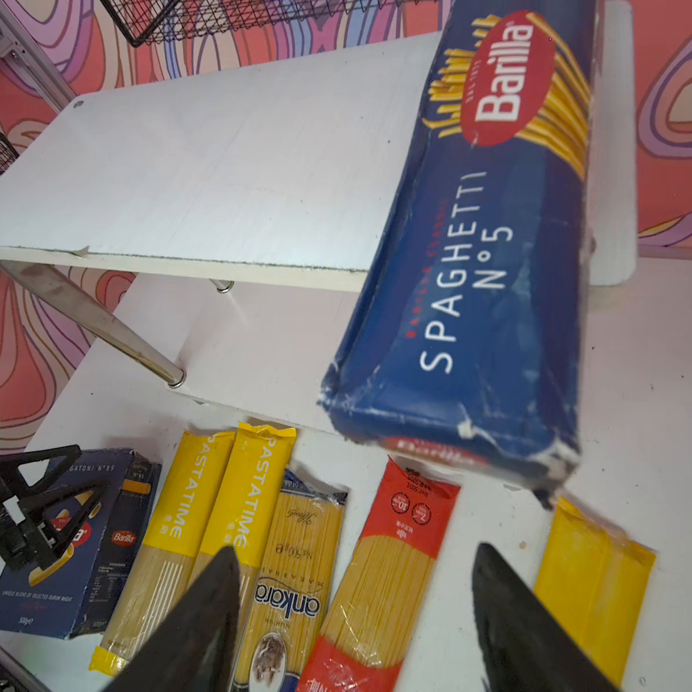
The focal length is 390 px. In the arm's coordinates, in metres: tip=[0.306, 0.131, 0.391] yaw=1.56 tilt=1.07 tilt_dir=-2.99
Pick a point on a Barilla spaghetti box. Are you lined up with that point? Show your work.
Barilla spaghetti box: pixel (449, 383)
Where the gripper would land if it went straight down: (443, 603)
Gap right in the picture ~ 0.031 m
Gap up in the picture ~ 0.037 m
Picture right, in the arm's axes = (cos(yaw), sin(yaw)) = (cos(1.56), sin(1.56)) = (0.011, 1.000)
Picture up, in the arm's axes = (-sin(yaw), cos(yaw)) = (-1.000, 0.011)
Move = gap right * picture right + gap up * picture up = 0.031 * (0.011, 1.000) + 0.037 * (-1.000, 0.011) = (-0.037, 0.031) m
New position = tip + move = (0.306, 0.131) + (-0.037, 0.031) = (0.269, 0.162) m
Length of the move = sqrt((-0.037)**2 + 0.031**2) = 0.048 m
Lined up (within 0.02 m)? 0.048 >= 0.02, so no
